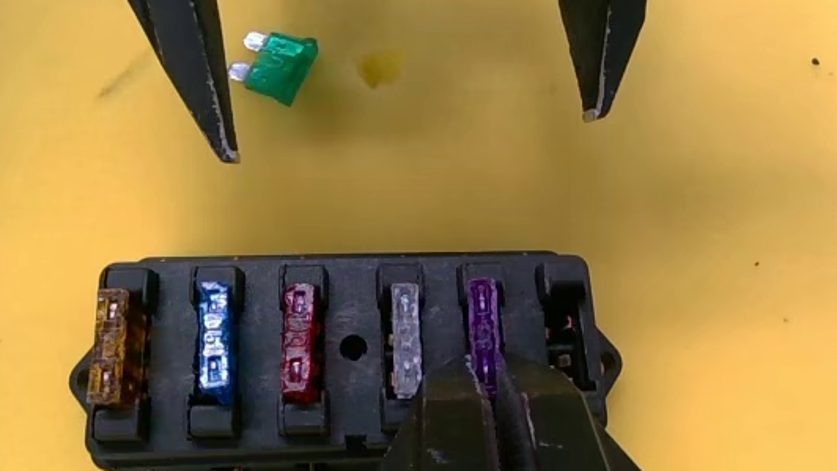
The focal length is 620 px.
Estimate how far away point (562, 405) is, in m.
0.08
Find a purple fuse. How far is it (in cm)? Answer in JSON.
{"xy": [482, 292], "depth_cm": 11.0}
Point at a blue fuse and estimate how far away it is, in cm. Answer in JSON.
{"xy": [216, 339], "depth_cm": 10.2}
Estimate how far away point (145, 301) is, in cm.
10.6
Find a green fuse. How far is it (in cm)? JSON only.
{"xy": [285, 57], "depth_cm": 14.9}
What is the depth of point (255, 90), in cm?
14.8
